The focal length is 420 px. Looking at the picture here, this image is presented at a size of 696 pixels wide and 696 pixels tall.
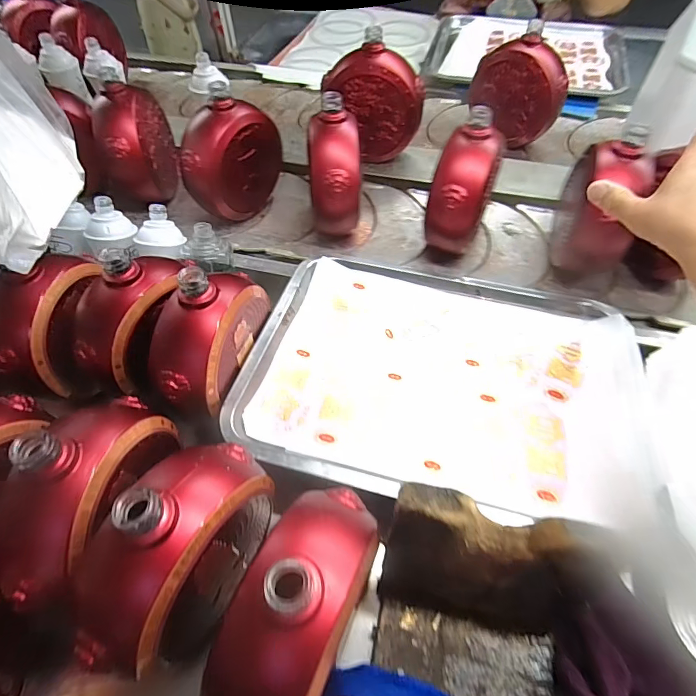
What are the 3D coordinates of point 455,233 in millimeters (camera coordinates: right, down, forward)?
(121, -129, 474)

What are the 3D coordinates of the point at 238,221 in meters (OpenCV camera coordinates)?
(-0.152, -0.175, 0.587)

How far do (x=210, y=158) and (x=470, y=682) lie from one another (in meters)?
0.540

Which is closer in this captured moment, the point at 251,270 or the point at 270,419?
the point at 270,419

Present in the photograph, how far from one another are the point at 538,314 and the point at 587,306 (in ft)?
0.163

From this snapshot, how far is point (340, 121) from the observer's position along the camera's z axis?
1.534 feet

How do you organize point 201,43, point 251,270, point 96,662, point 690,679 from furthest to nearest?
point 201,43
point 251,270
point 690,679
point 96,662

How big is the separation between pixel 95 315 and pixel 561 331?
1.439 feet

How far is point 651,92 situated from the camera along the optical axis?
49.0cm

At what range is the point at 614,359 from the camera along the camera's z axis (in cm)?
39.5

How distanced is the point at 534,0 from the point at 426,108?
1.329 feet

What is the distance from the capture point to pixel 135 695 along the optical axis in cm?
38.5

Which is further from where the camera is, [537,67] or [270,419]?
[537,67]

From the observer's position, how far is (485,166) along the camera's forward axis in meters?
0.438

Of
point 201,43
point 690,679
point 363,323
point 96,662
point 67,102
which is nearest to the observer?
point 96,662

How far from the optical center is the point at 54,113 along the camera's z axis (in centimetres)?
40.2

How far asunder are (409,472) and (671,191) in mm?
299

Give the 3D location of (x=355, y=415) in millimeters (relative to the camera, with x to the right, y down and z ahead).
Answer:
(7, 59, 372)

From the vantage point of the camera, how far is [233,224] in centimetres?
58.7

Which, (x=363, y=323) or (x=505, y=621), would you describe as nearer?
(x=505, y=621)

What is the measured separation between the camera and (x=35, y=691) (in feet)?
0.977

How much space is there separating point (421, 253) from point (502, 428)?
0.864ft

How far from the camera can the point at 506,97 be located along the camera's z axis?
630 millimetres
